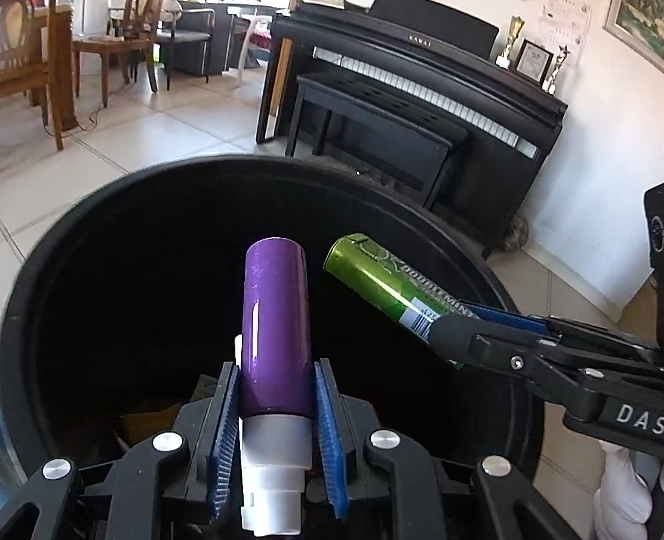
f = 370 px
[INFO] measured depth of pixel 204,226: 23.3 centimetres
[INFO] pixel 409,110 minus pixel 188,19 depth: -78.6 centimetres
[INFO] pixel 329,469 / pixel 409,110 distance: 162.0 centimetres
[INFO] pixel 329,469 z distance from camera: 8.2 centimetres
